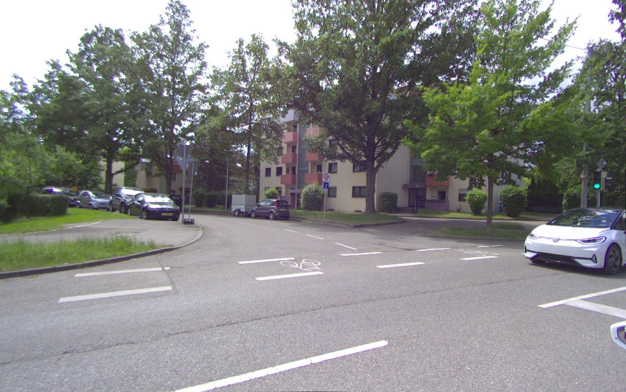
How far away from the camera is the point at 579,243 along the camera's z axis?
7.96 meters

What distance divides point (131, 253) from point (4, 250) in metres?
2.36

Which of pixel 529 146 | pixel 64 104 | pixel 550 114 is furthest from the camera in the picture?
pixel 64 104

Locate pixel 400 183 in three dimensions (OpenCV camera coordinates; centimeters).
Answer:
(984, -168, 3702)

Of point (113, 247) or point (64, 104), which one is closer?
point (113, 247)

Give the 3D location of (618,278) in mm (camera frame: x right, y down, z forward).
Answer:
(6317, 1607, 6698)

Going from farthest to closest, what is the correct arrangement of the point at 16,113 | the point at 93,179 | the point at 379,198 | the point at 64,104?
the point at 93,179, the point at 16,113, the point at 64,104, the point at 379,198

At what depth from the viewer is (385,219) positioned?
21.4m

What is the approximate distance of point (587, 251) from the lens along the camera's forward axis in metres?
7.81

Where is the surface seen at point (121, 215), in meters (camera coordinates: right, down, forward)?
(-10.05, 0.87, 16.67)

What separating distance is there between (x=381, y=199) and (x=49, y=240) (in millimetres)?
28502

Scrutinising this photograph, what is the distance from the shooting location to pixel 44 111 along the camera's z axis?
3666 centimetres

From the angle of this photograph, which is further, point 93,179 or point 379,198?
point 93,179

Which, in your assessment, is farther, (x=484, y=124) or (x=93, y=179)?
(x=93, y=179)

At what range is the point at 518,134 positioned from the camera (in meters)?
15.2

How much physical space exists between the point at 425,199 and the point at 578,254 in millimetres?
27612

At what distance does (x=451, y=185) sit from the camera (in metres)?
33.9

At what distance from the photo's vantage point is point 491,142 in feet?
44.6

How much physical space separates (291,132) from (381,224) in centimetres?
2601

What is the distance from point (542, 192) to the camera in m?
37.9

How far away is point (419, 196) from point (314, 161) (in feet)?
44.1

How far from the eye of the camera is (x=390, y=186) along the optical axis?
35.5 metres

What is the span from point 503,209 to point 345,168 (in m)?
15.9
